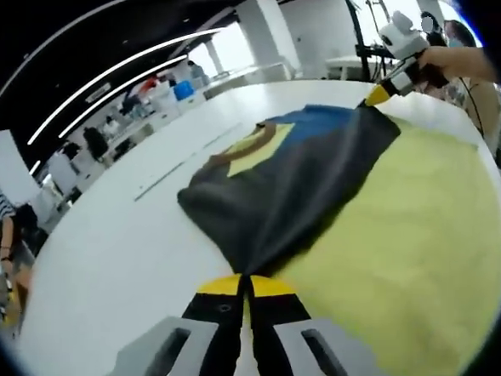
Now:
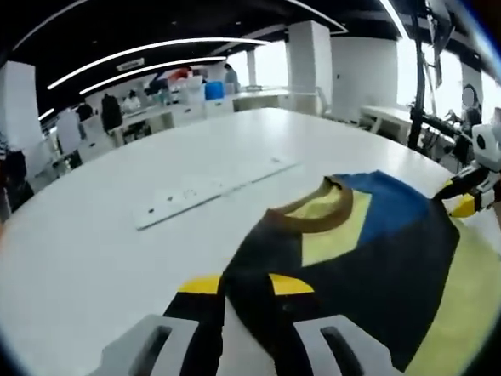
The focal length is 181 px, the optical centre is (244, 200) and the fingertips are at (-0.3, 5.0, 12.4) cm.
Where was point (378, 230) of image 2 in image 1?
[293, 143]
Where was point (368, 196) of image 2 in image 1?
[291, 124]
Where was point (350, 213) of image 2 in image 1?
[270, 140]
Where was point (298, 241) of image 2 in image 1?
[228, 167]
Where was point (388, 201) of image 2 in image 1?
[310, 123]
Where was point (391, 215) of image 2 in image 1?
[310, 132]
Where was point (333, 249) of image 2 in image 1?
[251, 164]
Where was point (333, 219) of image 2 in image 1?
[254, 146]
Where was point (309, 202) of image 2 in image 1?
[238, 142]
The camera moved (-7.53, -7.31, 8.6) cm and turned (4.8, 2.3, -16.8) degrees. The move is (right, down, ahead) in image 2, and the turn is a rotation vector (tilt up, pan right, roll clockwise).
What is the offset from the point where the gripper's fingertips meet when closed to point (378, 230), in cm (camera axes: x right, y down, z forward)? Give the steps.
Match in image 1: (293, 143)
Lens distortion: too large to triangulate
Depth ≈ 16.1 cm
Right of the camera ≈ 15.3 cm
Down from the camera ≈ 3.4 cm
From the fingertips = (right, down, depth) - fingertips = (15.3, 3.4, 16.1) - (-0.3, 5.0, 12.4) = (15.6, -1.6, 3.7) cm
Would closing now pinch that exact spot? no
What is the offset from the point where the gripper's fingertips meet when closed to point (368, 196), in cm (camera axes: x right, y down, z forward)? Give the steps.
Match in image 1: (291, 124)
Lens distortion: too large to triangulate
Depth ≈ 21.3 cm
Right of the camera ≈ 17.7 cm
Down from the camera ≈ -0.6 cm
From the fingertips = (right, down, depth) - fingertips = (17.7, -0.6, 21.3) - (-0.3, 5.0, 12.4) = (18.0, -5.6, 8.9) cm
Would closing now pinch that exact spot? no
